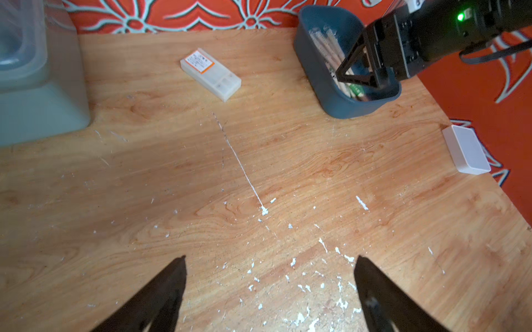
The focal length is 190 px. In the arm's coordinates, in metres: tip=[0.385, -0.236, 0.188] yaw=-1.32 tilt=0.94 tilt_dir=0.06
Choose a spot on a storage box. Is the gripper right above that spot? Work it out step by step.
Storage box: at (345, 106)
Spot straight below the gripper: (236, 260)
Offset right in the picture ≈ 0.173 m
Offset up in the picture ≈ 0.231 m
Picture right, in the arm's axes = (cos(yaw), sin(yaw)) = (cos(-1.32), sin(-1.32)) = (0.248, -0.969)
Picture up, in the arm's axes = (-sin(yaw), cos(yaw)) = (0.969, 0.248)
Move = offset right * picture right + offset up * picture up = 0.173 * (0.248, -0.969) + 0.231 * (0.969, 0.248) = (0.267, -0.110) m
Goal = tip + move = (0.385, -0.236) + (0.267, -0.110) = (0.652, -0.346) m
Length of the move = sqrt(0.267^2 + (-0.110)^2) = 0.289 m
Lined up (within 0.02 m)? 0.289 >= 0.02, so no
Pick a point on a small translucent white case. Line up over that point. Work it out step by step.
Small translucent white case: at (210, 73)
Spot straight below the gripper: (236, 260)
Offset right in the picture ≈ -0.066 m
Offset up in the picture ≈ 0.271 m
Picture right, in the arm's axes = (cos(yaw), sin(yaw)) = (cos(-1.32), sin(-1.32)) = (0.248, -0.969)
Picture up, in the arm's axes = (-sin(yaw), cos(yaw)) = (0.969, 0.248)
Move = offset right * picture right + offset up * picture up = -0.066 * (0.248, -0.969) + 0.271 * (0.969, 0.248) = (0.246, 0.131) m
Goal = tip + move = (0.385, -0.236) + (0.246, 0.131) = (0.631, -0.105) m
Length of the move = sqrt(0.246^2 + 0.131^2) = 0.279 m
Lined up to begin with (within 0.02 m)? 0.279 >= 0.02, so no
